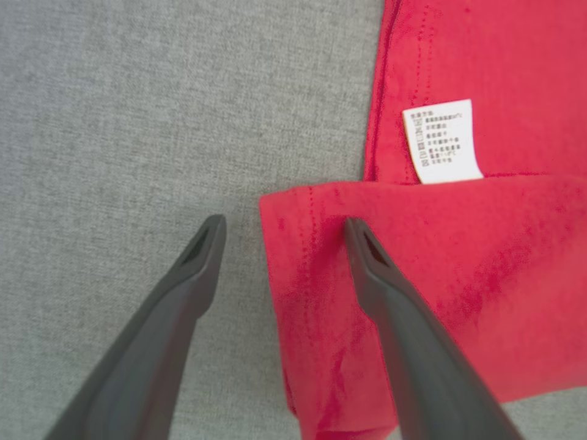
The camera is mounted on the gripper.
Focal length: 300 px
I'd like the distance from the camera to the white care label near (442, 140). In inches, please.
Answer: 4.6 inches
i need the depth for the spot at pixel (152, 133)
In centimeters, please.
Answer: 10.8 centimeters
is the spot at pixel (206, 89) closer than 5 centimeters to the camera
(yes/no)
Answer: No
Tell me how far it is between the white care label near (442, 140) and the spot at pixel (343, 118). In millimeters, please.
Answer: 39 millimeters
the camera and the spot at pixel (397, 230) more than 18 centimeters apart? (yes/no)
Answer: No
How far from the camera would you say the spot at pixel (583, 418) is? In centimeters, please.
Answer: 15.0 centimeters
